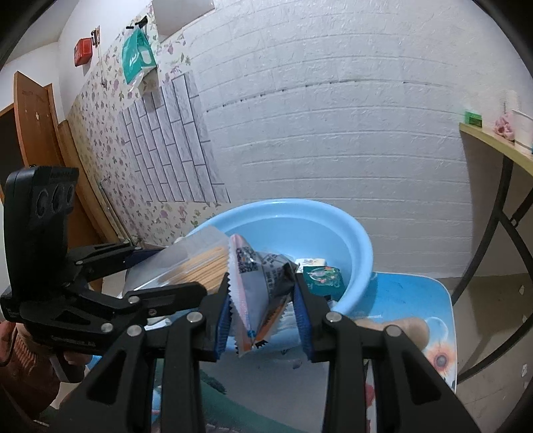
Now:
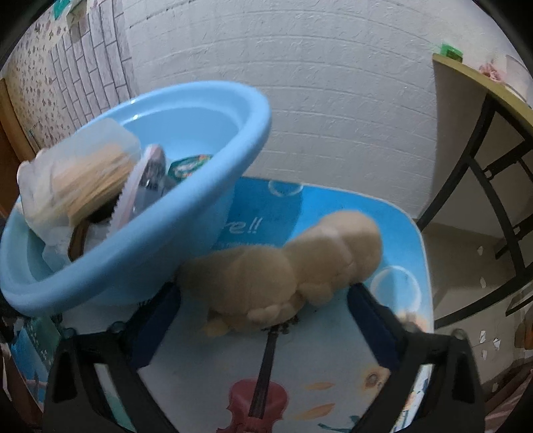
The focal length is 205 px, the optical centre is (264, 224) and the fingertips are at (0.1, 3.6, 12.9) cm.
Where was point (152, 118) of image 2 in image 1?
[260, 224]
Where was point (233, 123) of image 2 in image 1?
[345, 244]
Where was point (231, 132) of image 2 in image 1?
[342, 251]
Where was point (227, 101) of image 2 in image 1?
[331, 222]
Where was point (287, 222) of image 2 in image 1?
[370, 298]
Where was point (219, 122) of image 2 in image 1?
[326, 236]
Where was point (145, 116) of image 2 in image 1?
[253, 222]
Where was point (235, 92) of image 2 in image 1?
[337, 216]
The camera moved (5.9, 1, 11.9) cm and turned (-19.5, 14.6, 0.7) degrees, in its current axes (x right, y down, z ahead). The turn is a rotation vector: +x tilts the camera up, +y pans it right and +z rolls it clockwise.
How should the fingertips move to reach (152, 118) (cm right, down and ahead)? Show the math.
In image 1: (260, 224)
Lens distortion: too large to triangulate
Depth ≈ 19.1 cm
Right of the camera ≈ -13.2 cm
Down from the camera ≈ -12.6 cm
From the fingertips = (right, down, depth) − fingertips = (-13.2, -12.6, 19.1) − (0.1, 3.6, 12.9) = (-13.3, -16.2, 6.2) cm
Between the fingers? no
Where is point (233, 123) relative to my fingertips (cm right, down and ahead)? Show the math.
In image 1: (345, 244)
Lens distortion: too large to triangulate
Depth ≈ 14.4 cm
Right of the camera ≈ -2.4 cm
Down from the camera ≈ -7.9 cm
From the fingertips = (right, down, depth) − fingertips = (-2.4, -7.9, 14.4) − (0.1, 3.6, 12.9) = (-2.5, -11.5, 1.5) cm
Between the fingers? no
